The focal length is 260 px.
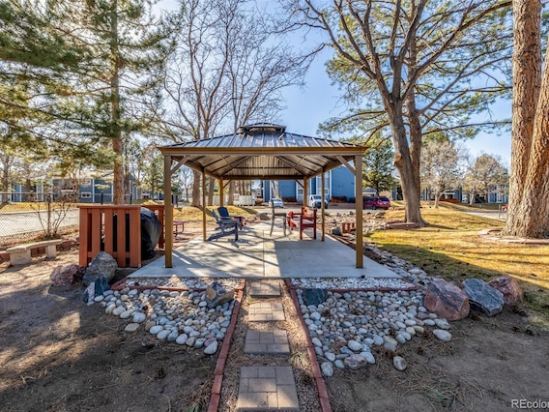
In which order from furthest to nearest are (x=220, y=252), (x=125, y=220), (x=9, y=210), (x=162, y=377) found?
(x=9, y=210) → (x=220, y=252) → (x=125, y=220) → (x=162, y=377)

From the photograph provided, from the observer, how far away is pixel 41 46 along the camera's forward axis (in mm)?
4471

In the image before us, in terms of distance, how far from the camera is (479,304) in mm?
3358

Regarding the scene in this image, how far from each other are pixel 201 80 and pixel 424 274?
17061 millimetres

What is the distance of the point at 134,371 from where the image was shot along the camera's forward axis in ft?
7.27

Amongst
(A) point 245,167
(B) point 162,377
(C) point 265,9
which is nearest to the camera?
(B) point 162,377

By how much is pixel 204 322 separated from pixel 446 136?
1401 centimetres

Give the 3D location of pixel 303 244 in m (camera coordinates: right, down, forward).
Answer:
(0.77, 1.03, 7.05)

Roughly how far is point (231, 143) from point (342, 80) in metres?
9.14

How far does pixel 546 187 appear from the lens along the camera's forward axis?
627 centimetres

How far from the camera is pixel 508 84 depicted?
10.4 meters

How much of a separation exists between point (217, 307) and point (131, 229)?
247cm

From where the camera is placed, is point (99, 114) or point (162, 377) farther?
point (99, 114)

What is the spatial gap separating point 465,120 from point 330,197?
20473mm

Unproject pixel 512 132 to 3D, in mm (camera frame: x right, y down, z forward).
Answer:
(6281, -1953, 7180)

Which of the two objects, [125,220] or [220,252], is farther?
[220,252]

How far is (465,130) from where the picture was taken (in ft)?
39.9

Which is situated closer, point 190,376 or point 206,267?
point 190,376

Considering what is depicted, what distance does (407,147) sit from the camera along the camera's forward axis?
10032 millimetres

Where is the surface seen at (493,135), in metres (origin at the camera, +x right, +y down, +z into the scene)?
(9.58, -3.07, 11.88)

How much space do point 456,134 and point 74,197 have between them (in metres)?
15.4

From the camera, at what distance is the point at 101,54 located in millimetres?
5667

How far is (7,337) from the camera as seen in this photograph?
2.71 m
